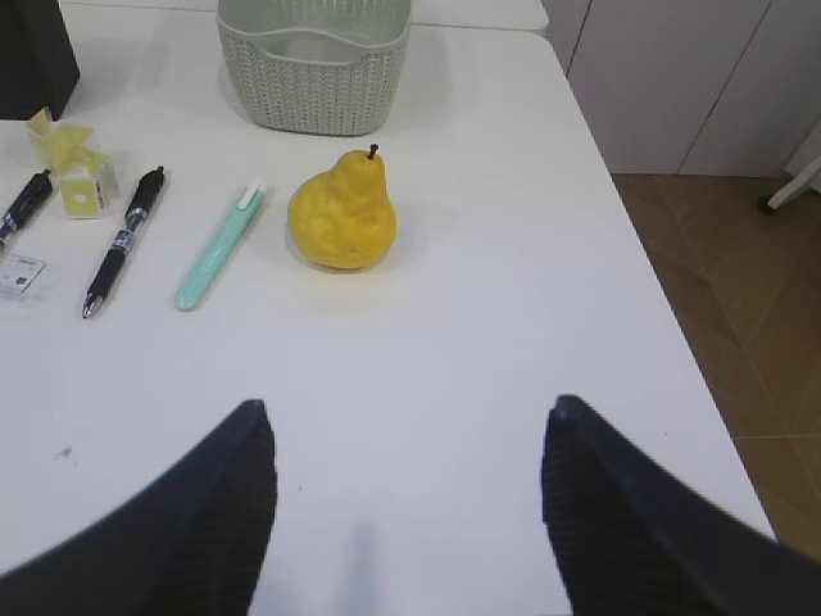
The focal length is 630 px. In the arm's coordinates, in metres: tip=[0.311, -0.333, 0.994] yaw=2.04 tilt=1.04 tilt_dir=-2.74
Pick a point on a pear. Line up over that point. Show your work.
Pear: pixel (343, 212)
Where the gripper would land: (346, 603)
Offset right in the image ~ -0.013 m
Offset up in the image ~ 0.222 m
Image right, in the arm's axes = (cos(yaw), sin(yaw)) = (cos(2.04), sin(2.04)) = (-0.452, 0.892)
Image up, in the arm's axes = (-sin(yaw), cos(yaw)) = (-0.892, -0.452)
Move = offset right * image right + offset up * image up = -0.013 * (-0.452, 0.892) + 0.222 * (-0.892, -0.452) = (-0.192, -0.112) m
Goal = tip + move = (0.311, -0.333) + (-0.192, -0.112) = (0.119, -0.445) m
Distance to move = sqrt((-0.192)**2 + (-0.112)**2) = 0.222 m
Lined up to begin with (within 0.02 m)? 0.222 >= 0.02, so no
